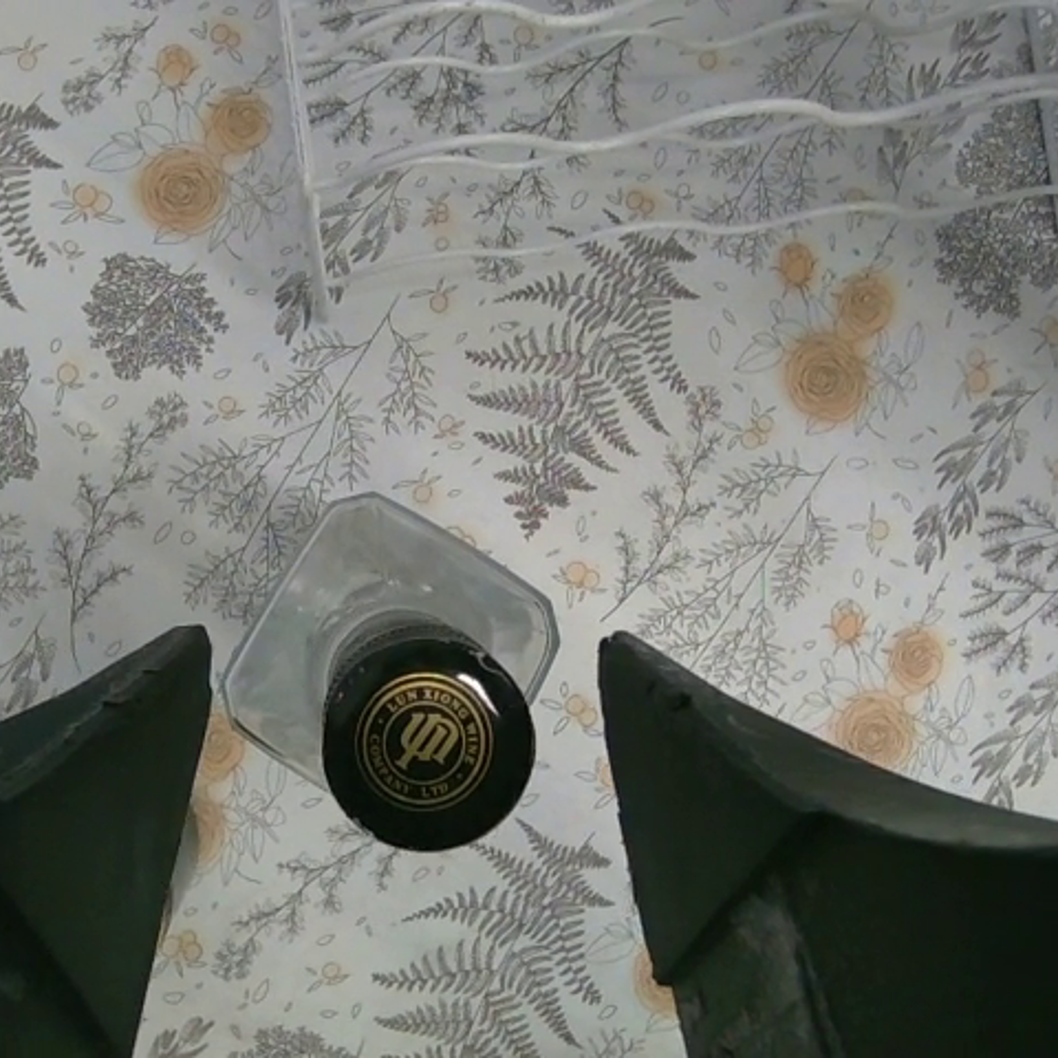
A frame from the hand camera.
Question: From this photo, how wide is the brown label seen at [424, 732]?
Answer: 1.8 cm

Question: How far does the brown label seen at [424, 732] lie from the point of view of this shot?
Answer: 11.2 cm

Question: Estimate how far from the lens the bottle seen at [391, 666] is.
Answer: 11.3 cm

